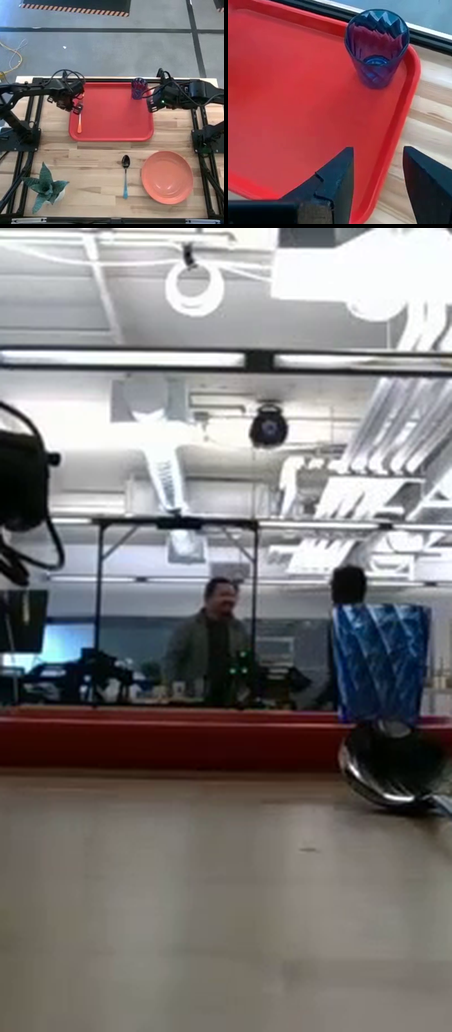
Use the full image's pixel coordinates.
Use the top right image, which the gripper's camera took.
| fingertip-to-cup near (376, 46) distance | 0.30 metres. |
